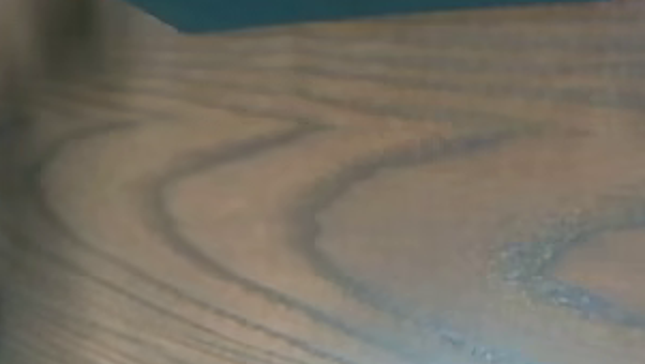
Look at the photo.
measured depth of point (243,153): 31.6 cm
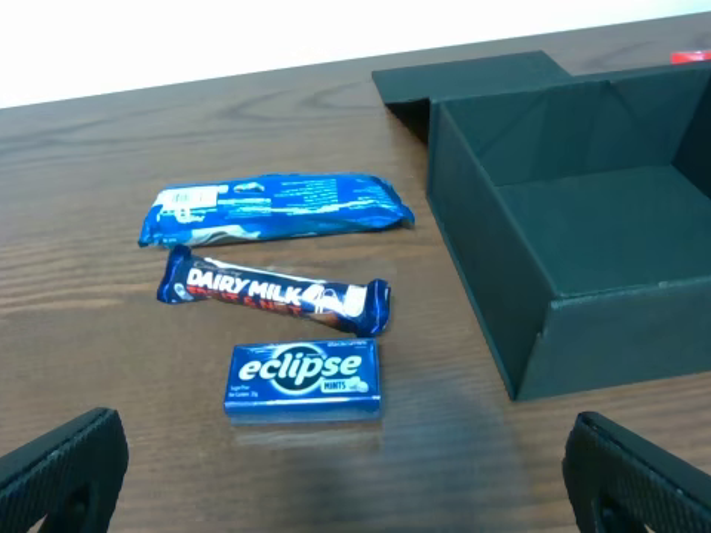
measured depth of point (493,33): 60.8 cm
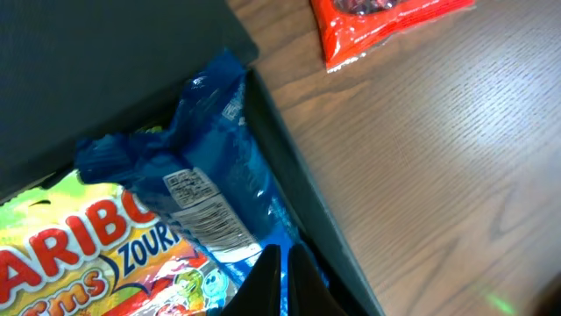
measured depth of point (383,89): 21.4 cm
